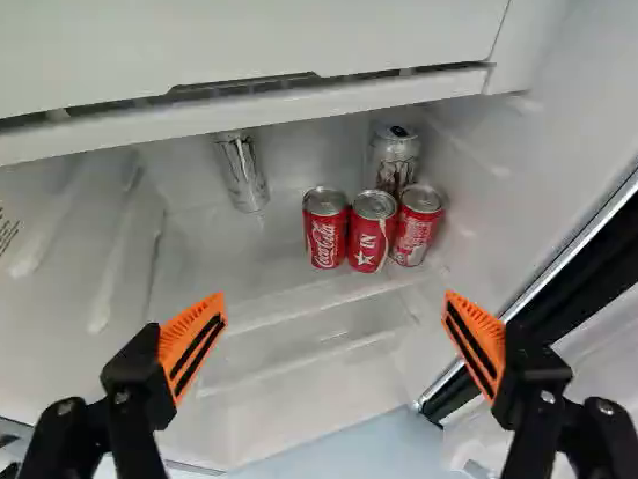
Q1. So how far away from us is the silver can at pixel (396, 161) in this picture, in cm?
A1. ~32.9cm

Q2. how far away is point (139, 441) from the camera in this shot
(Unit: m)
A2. ~0.094m

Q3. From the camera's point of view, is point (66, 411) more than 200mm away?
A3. No

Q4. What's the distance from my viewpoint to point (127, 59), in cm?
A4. ~13.8cm

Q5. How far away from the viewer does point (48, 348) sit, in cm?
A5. ~20.2cm

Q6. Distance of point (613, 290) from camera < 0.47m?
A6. Yes

